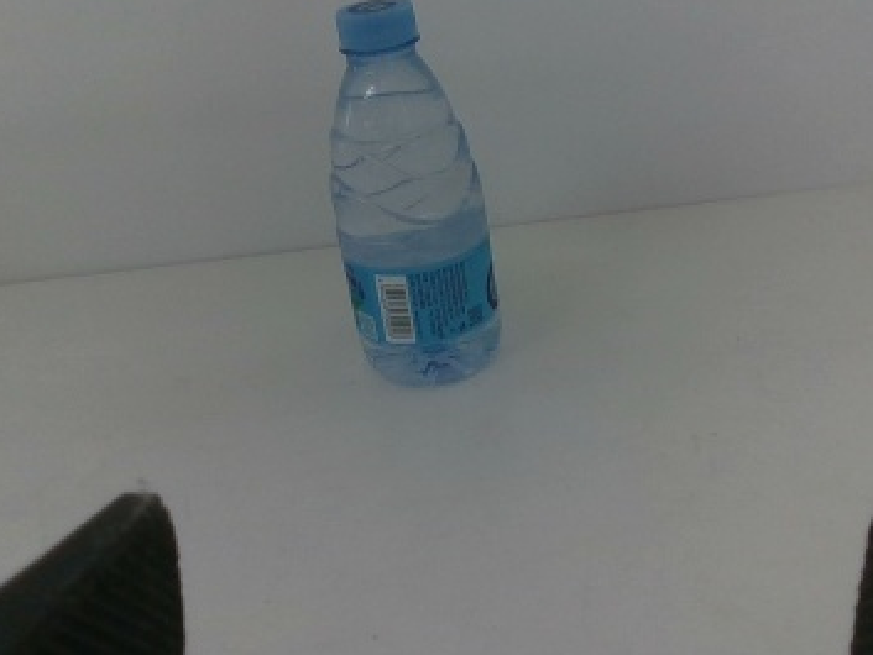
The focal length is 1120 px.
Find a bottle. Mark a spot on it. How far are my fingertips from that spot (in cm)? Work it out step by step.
Where the fingertips would meet: at (521, 576), depth ≈ 11.9 cm
Bottle: at (406, 184), depth ≈ 45.1 cm
Forward = object depth - fingertip depth = 45.1 - 11.9 = 33.2 cm
Right of the fingertips ≈ -2.8 cm
Down from the fingertips ≈ -7.0 cm
Straight-line distance = sqrt(forward^2 + right^2 + down^2) = sqrt(33.2^2 + (-2.8)^2 + (-7.0)^2) = 34.0 cm
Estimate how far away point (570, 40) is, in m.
0.60
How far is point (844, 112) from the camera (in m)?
0.61
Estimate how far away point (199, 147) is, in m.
0.64
